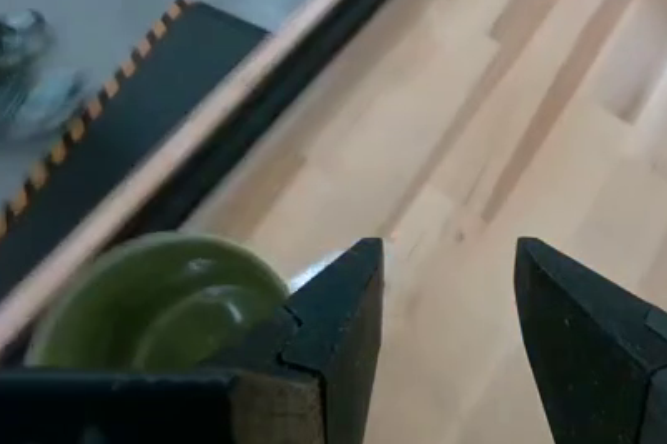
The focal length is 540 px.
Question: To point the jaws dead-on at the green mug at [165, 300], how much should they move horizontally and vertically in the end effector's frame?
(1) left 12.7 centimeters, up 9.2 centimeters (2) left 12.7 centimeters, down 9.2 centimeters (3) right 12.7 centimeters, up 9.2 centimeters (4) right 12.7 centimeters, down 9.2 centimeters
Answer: 2

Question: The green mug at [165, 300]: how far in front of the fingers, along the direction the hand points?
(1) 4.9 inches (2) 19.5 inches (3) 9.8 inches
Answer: 1

